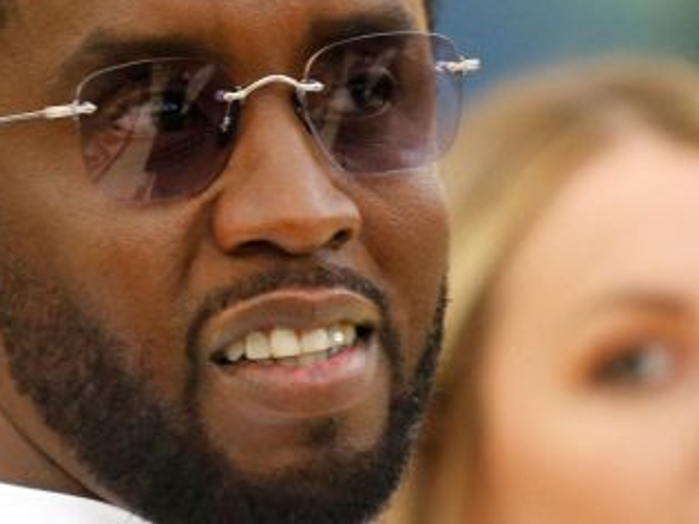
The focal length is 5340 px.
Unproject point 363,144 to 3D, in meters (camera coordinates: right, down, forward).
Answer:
(0.01, -0.10, 4.67)

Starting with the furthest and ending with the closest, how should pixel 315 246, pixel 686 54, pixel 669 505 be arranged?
pixel 686 54
pixel 669 505
pixel 315 246

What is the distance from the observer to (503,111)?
850 cm

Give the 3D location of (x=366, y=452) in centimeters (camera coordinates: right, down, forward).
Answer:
(1, 16, 457)

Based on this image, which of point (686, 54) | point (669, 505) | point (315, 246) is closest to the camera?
point (315, 246)

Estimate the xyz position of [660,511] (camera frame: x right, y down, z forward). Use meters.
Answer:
(0.44, 0.36, 7.64)

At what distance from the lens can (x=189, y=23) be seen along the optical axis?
14.7 ft

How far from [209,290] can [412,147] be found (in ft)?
1.23

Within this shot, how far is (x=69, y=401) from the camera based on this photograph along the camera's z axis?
455cm

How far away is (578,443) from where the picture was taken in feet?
25.5

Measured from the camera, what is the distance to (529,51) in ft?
49.3

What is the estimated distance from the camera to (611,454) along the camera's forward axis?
304 inches

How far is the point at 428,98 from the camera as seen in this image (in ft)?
15.8

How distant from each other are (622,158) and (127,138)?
3.69m

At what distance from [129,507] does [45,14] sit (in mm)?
430

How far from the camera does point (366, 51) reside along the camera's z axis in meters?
4.69

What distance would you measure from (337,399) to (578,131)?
3785 mm

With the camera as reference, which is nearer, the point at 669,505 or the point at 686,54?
the point at 669,505

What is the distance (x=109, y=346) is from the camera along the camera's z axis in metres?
4.50

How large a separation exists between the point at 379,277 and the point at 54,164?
0.30 m

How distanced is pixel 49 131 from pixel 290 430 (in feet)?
1.08

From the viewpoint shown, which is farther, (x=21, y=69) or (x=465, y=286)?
(x=465, y=286)
